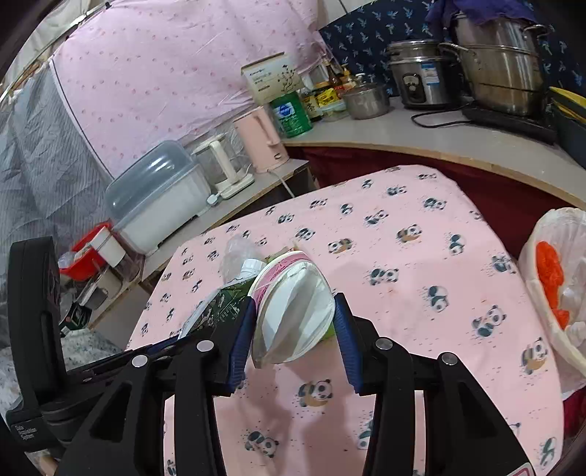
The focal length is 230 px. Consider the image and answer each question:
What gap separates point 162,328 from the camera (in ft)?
1.18

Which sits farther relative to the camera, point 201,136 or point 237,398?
point 201,136

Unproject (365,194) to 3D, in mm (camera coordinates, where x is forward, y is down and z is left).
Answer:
(396, -95, -131)

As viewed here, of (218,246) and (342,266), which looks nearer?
(342,266)

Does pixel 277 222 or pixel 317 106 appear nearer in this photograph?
pixel 277 222

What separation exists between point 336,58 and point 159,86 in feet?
3.10

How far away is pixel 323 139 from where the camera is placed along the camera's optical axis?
676 mm

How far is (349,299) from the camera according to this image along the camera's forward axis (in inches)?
10.02

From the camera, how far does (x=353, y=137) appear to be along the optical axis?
586 millimetres

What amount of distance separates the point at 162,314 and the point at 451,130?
0.78m

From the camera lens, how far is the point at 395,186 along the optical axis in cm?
37.2

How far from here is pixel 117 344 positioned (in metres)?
0.65

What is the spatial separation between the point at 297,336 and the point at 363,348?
0.05 m

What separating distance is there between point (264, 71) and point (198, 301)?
2.798 feet

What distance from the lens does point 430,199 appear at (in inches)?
12.01

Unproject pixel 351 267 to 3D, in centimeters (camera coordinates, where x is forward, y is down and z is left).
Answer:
(28.8, 2.7, -7.4)

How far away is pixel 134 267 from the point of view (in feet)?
2.18

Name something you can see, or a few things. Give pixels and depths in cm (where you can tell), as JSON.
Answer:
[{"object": "white bag", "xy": [557, 330]}, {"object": "pink paper cup", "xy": [297, 315], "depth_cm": 11.4}]
